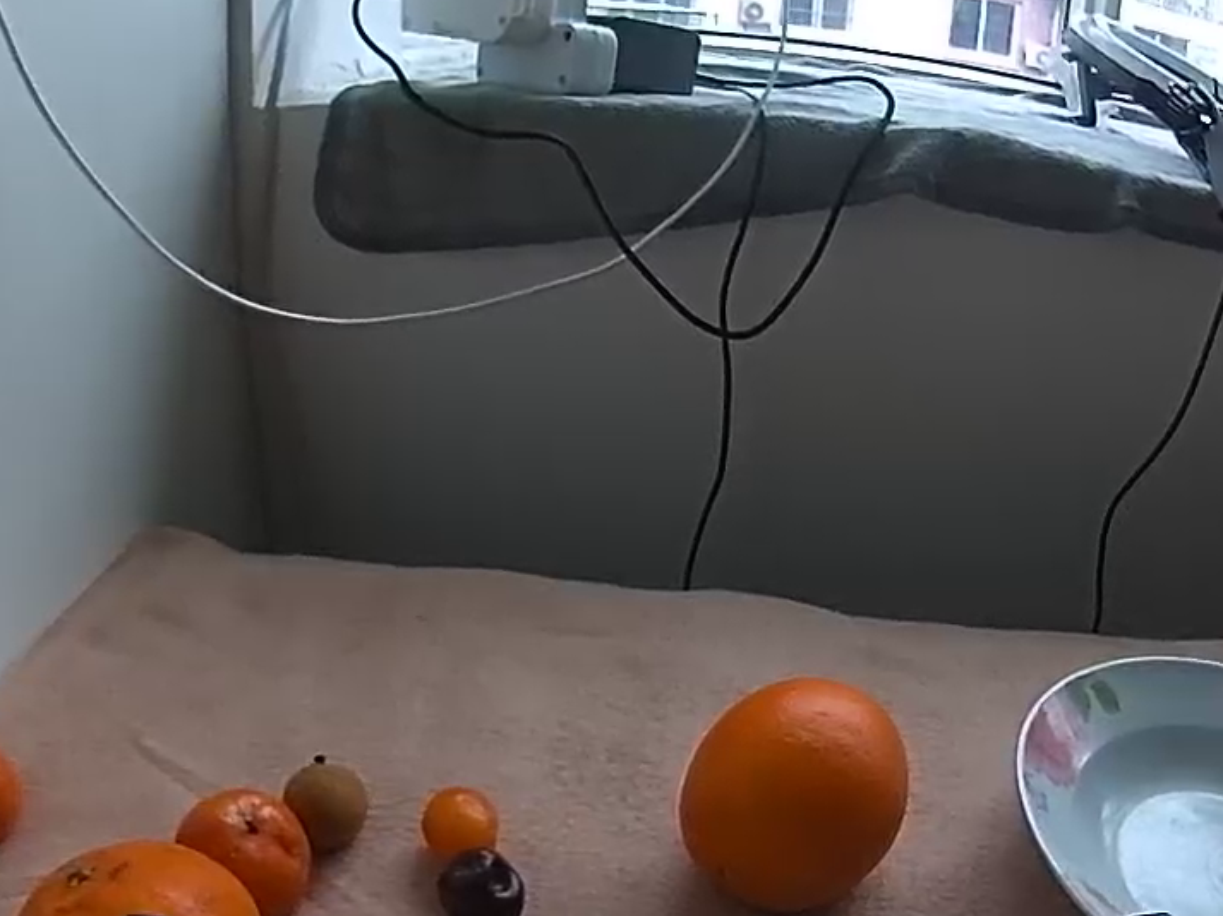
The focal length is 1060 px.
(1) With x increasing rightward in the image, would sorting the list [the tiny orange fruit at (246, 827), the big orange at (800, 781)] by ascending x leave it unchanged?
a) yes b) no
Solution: a) yes
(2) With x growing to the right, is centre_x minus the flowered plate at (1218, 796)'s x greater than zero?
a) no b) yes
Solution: a) no
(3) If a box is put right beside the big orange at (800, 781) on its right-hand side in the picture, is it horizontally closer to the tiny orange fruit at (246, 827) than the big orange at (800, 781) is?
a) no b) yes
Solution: a) no
